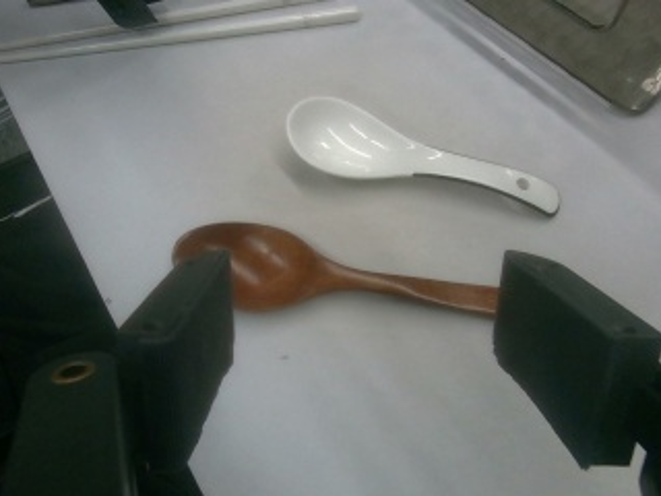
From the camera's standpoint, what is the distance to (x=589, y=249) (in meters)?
0.204

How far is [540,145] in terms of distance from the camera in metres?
0.229

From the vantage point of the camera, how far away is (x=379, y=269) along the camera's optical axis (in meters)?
0.208

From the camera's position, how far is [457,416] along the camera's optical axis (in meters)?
0.180

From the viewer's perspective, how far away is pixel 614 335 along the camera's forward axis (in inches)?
2.62

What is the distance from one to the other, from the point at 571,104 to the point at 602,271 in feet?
0.312

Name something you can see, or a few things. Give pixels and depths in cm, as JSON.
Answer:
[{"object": "brown wooden spoon", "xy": [298, 271], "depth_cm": 19.5}, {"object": "white ceramic spoon", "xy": [383, 149], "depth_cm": 22.1}]

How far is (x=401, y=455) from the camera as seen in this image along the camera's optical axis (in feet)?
0.575

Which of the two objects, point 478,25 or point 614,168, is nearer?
point 614,168

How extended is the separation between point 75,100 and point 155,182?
88 mm

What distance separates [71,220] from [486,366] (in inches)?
8.50

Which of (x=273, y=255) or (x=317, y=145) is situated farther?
(x=317, y=145)

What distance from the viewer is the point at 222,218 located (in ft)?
0.743

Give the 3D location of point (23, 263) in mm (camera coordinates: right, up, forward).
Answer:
(-188, -10, 271)

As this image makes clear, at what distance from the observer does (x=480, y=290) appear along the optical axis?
0.194m

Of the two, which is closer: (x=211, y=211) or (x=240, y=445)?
(x=240, y=445)

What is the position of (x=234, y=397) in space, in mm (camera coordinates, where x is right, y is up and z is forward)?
(-41, -63, 189)

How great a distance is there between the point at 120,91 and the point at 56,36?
3.05 inches
